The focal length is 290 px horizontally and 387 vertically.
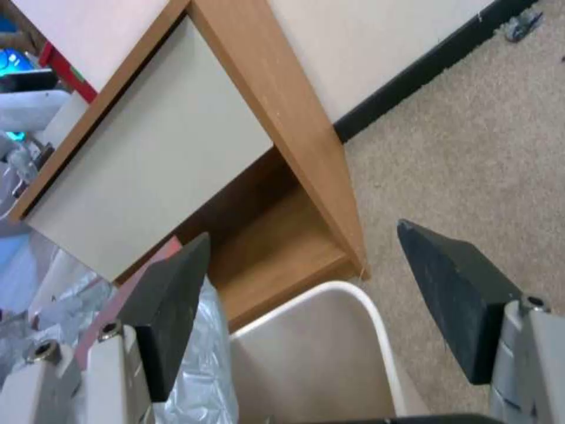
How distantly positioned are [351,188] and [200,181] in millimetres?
363

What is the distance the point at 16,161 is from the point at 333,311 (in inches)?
65.27

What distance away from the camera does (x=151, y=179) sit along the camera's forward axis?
1.327ft

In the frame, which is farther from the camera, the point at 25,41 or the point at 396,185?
the point at 25,41

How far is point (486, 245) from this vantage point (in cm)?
43.7

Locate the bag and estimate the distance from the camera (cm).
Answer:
(200, 377), 19.9 cm

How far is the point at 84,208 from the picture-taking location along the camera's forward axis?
1.390 ft

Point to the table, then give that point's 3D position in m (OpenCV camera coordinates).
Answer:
[153,153], at (-0.171, -0.061, 0.383)

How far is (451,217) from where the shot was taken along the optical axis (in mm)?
491

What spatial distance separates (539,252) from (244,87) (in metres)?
0.43

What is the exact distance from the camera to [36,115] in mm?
1253

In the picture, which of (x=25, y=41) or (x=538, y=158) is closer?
(x=538, y=158)

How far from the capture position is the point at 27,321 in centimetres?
92.3

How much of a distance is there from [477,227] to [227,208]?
0.60 m

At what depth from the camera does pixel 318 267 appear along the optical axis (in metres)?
0.53

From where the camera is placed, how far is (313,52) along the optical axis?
0.65 meters

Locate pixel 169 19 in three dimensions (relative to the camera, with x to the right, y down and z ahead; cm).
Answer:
(-11.2, -14.6, 28.3)

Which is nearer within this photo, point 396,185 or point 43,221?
point 43,221

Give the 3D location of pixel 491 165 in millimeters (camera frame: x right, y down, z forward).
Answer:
(363, -65, 493)
